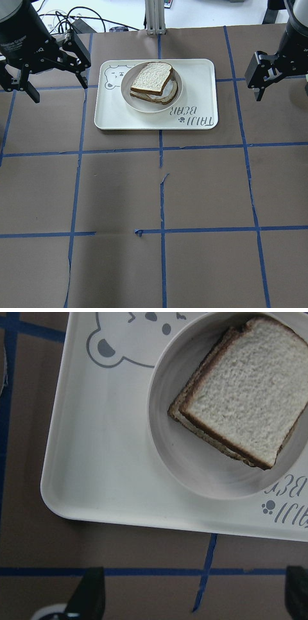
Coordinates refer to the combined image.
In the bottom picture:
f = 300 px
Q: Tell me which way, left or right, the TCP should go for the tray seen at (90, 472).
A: Left.
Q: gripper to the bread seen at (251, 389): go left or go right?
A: Right.
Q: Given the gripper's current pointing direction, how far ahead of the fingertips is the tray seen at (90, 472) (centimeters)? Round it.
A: 15cm.
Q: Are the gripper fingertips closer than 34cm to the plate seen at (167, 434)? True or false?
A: True.
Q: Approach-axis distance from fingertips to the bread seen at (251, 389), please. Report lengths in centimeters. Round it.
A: 14cm.
